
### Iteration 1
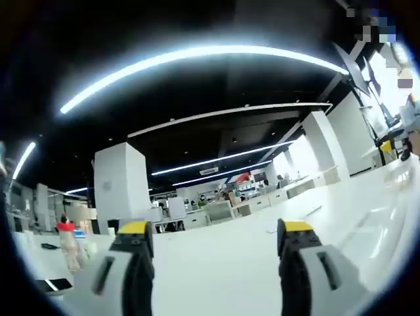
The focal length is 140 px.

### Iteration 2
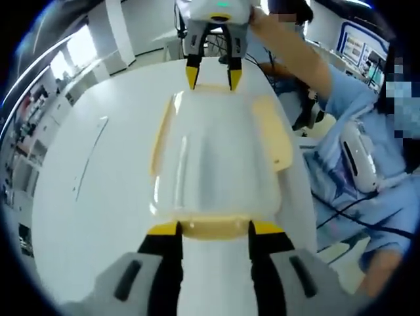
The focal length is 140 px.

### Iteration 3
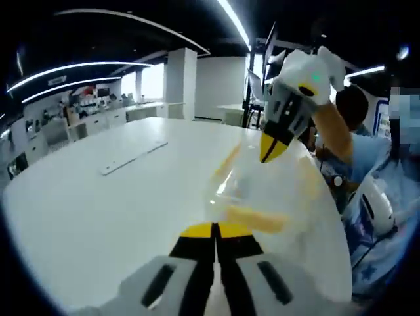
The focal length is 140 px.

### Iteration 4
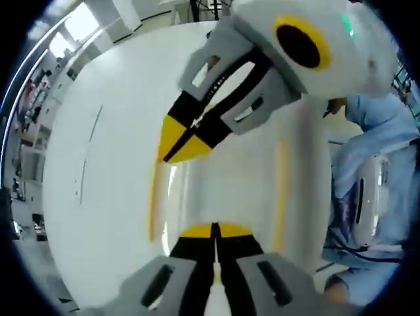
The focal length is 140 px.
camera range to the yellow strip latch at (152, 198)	0.21 metres.
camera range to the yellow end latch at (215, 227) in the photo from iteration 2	0.11 metres.
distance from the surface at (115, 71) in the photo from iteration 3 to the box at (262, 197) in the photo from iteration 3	6.76 metres.
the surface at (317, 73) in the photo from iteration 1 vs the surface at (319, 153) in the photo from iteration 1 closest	The surface at (317, 73) in the photo from iteration 1.
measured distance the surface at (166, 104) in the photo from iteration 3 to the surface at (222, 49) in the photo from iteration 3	2.81 metres.
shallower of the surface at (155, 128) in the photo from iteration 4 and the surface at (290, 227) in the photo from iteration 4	The surface at (290, 227) in the photo from iteration 4.
